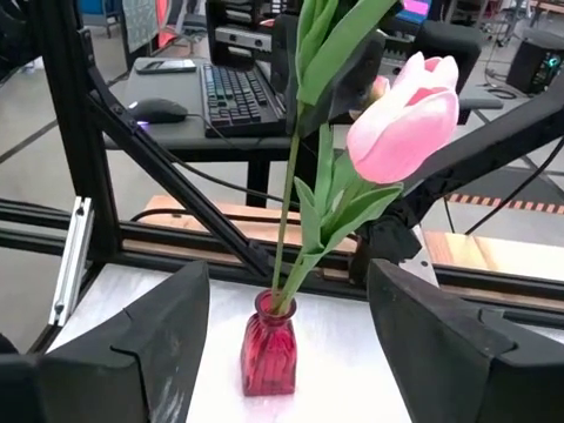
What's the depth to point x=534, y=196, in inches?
97.0 in
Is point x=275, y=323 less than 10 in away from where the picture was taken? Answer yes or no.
no
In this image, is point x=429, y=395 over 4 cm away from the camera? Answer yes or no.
yes
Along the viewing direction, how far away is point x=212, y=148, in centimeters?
68.9 cm
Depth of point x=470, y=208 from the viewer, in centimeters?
229.7 cm
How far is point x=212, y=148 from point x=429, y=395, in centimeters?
65.0 cm
